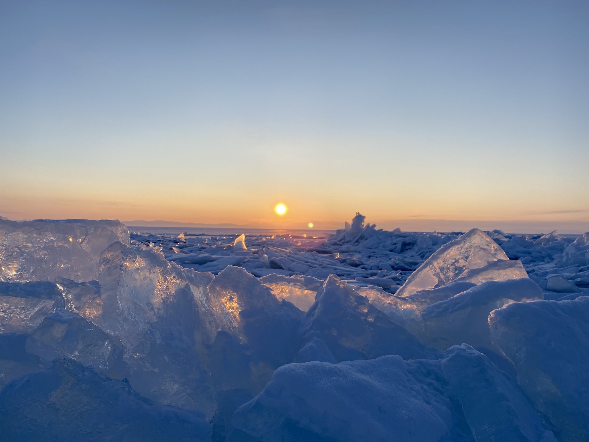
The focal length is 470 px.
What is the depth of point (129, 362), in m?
1.069
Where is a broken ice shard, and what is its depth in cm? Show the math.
Pixel: (464, 264)
Opposite edges: (396, 293), (521, 263)
Span in the image = sqrt((521 - 396)**2 + (293 - 263)**2) = 129 px
True span ~ 45.0 cm
Distance from the camera = focal length * true span / span in the image = 470 * 45.0 / 129 = 164.0 cm
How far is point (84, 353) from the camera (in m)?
1.036
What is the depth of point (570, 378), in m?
1.050
